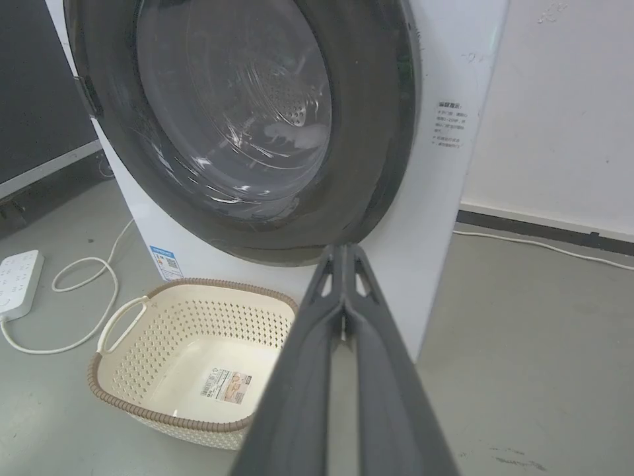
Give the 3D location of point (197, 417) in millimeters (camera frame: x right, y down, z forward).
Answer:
(-205, 309, 563)

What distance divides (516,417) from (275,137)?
2.008 ft

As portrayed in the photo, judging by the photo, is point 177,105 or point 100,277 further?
point 100,277

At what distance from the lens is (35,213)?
3.781 ft

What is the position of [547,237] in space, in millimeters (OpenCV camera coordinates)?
(652, -1, 874)

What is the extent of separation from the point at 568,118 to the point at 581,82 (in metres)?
0.080

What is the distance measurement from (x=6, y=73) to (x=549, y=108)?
1418 mm

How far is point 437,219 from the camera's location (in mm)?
394

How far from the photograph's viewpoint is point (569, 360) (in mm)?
602

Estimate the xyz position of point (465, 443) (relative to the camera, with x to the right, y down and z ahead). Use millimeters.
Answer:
(242, 337, 509)

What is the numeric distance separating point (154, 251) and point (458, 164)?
0.648m

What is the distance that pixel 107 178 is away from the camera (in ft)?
4.381

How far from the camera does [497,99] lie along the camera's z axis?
74.3cm

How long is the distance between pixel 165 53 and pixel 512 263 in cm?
88.0

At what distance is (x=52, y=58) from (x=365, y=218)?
1184mm

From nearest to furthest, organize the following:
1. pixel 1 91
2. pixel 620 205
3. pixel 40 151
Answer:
pixel 620 205, pixel 1 91, pixel 40 151

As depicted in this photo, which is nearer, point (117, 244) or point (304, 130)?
point (304, 130)

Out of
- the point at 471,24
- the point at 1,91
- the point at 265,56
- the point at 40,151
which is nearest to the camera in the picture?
the point at 471,24

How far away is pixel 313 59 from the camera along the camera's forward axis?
36.1cm

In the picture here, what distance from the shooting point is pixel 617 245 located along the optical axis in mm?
802

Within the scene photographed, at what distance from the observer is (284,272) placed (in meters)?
0.586

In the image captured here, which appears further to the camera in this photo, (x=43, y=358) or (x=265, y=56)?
(x=43, y=358)

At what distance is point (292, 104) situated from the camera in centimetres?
42.0
